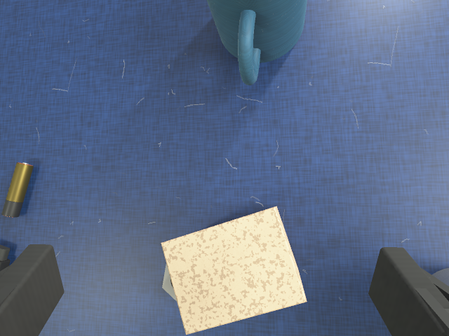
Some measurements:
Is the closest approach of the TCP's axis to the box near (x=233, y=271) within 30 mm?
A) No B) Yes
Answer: A)
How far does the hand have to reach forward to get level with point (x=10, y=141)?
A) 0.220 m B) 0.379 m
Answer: A)
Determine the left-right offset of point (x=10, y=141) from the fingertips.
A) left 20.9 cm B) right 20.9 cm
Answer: A)
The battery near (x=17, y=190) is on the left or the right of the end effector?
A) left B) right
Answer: A)
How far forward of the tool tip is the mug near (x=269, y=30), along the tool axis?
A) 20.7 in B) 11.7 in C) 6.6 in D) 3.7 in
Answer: C)
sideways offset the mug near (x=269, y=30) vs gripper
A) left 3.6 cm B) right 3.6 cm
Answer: B)
